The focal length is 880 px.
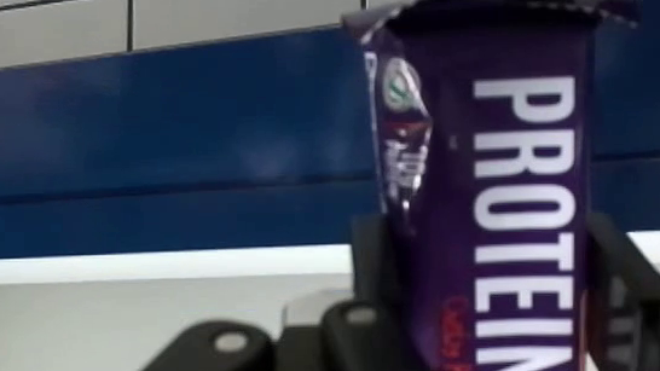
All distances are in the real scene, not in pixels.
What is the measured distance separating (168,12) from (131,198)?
1.409 ft

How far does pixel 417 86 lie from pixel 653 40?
0.145 meters

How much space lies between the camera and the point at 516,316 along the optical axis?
0.153m

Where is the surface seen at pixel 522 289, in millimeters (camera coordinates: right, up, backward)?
(33, -18, -152)

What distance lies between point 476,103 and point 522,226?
0.075 ft

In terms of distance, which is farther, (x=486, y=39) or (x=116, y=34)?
(x=116, y=34)

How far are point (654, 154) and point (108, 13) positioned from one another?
56.5 centimetres

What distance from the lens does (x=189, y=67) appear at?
1.019ft

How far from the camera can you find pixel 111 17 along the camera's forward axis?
0.729 metres

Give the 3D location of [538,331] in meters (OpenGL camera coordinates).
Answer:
(0.036, -0.025, -0.154)

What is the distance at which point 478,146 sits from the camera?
0.475 feet

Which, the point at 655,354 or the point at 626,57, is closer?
the point at 655,354

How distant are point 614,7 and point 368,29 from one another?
0.040 m

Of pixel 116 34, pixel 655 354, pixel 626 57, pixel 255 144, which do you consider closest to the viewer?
pixel 655 354

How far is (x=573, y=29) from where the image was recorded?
14.0 cm

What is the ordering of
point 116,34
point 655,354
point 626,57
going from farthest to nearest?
1. point 116,34
2. point 626,57
3. point 655,354

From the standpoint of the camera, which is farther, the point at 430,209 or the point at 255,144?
the point at 255,144

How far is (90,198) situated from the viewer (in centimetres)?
31.9

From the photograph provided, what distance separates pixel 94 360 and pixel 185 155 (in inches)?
16.08

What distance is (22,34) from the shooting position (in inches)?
29.81

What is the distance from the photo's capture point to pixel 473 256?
0.150 meters

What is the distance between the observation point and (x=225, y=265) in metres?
0.348

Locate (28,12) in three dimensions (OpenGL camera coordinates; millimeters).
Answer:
(-261, 149, -758)
